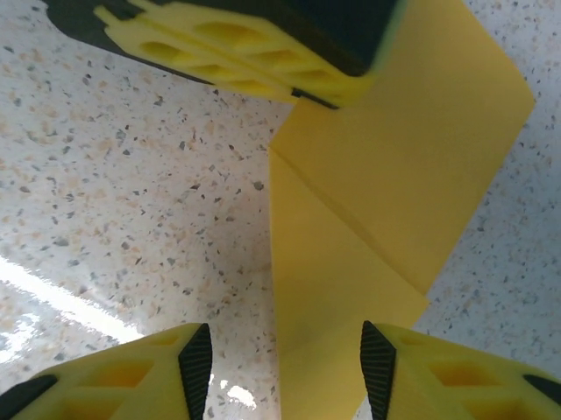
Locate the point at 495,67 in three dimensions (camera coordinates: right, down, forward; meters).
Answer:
(0.091, -0.062, 0.144)

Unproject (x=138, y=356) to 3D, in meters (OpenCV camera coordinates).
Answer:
(-0.029, 0.029, 0.070)

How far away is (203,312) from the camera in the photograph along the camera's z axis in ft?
0.41

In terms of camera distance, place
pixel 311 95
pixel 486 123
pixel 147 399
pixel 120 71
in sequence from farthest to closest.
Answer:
pixel 486 123
pixel 120 71
pixel 311 95
pixel 147 399

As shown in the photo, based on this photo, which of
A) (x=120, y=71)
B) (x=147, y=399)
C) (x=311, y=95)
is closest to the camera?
(x=147, y=399)

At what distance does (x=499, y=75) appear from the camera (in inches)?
5.71

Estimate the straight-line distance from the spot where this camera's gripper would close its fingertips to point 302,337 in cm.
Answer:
3.0

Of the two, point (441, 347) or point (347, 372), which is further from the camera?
point (347, 372)

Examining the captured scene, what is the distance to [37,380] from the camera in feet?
0.20

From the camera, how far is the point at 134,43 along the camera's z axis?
0.205 ft

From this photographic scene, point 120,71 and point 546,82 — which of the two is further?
point 546,82

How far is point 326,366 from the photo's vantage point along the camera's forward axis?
0.12 metres

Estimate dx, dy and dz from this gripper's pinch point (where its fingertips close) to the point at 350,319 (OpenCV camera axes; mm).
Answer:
(24, 5, 34)

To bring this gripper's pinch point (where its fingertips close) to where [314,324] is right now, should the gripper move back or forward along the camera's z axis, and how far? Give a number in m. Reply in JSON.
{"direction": "forward", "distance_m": 0.028}

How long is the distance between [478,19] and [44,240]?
190mm

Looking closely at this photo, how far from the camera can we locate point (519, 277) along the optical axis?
0.15 metres

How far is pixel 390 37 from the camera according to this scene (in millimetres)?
62

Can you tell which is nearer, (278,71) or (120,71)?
(278,71)

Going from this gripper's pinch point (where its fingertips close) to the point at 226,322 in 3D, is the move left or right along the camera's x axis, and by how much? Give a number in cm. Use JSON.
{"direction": "left", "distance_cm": 2.2}

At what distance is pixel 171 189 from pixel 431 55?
0.370ft

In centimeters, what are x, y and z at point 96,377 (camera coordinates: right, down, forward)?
(-3.6, 3.2, 6.5)

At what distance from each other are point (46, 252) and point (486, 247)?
0.17 metres

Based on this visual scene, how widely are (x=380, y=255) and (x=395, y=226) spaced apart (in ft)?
0.04

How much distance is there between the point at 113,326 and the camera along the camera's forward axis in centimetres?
12.0

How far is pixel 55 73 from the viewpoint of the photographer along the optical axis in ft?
0.37

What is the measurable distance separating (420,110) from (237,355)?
119 mm
